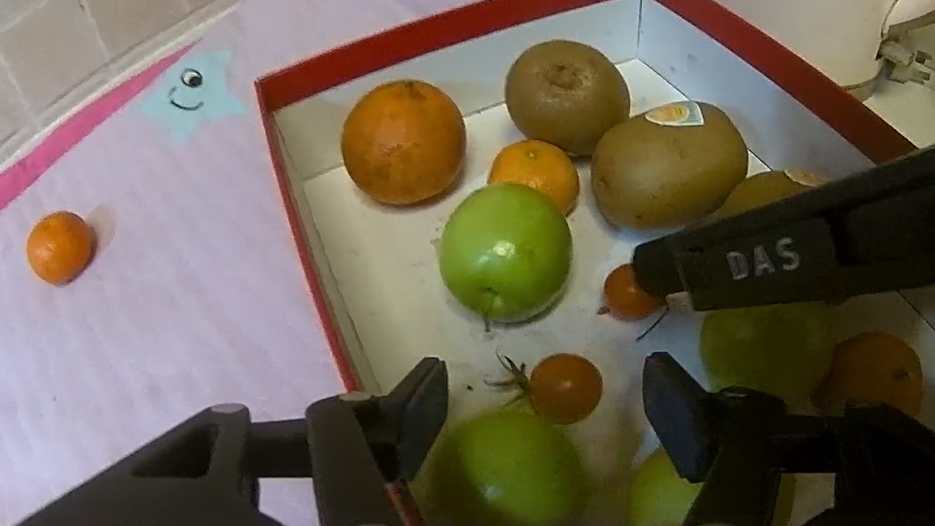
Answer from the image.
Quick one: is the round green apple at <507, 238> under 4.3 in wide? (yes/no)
yes

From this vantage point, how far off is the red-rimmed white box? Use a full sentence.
Measured from the camera, the red-rimmed white box is 9.9 in away.

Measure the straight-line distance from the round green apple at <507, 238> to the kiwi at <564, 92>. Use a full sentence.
The actual distance between the round green apple at <507, 238> and the kiwi at <564, 92> is close to 3.0 in.

